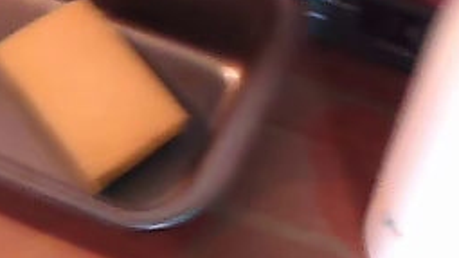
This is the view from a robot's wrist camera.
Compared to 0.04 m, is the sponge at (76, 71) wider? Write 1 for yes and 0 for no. 1
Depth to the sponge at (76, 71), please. 406 mm
